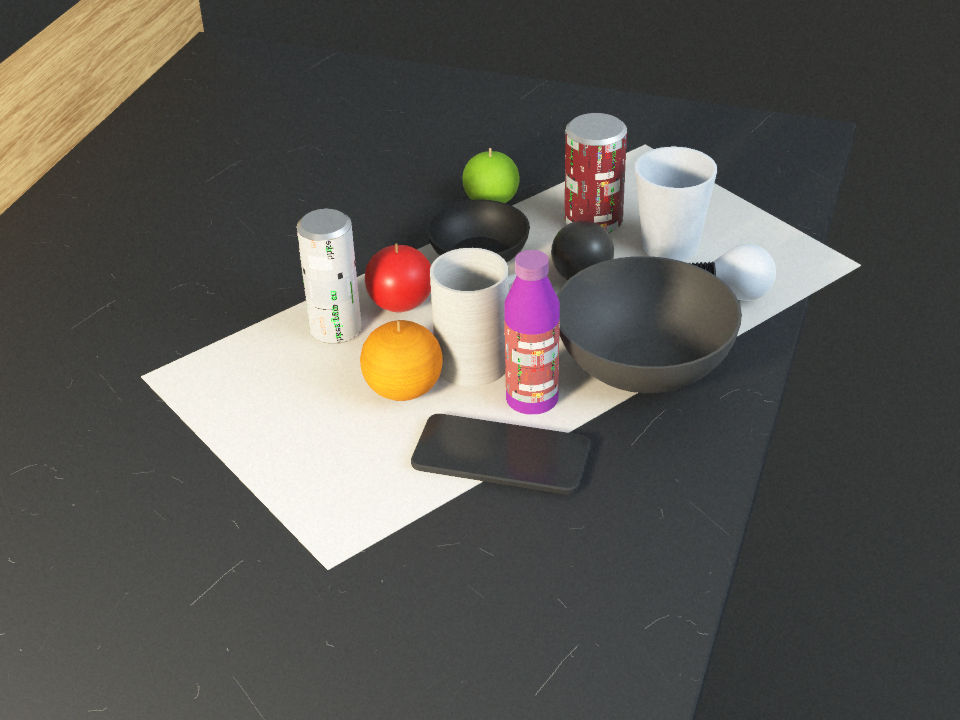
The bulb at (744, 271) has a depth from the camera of 1.4 meters.
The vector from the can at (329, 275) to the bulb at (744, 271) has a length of 0.4 meters.
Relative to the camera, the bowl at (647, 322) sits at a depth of 1.4 meters.
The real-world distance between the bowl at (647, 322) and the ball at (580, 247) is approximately 0.1 meters.
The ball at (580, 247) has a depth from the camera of 1.5 meters.
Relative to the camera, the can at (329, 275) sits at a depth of 1.4 meters.
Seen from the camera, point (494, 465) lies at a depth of 1.3 meters.
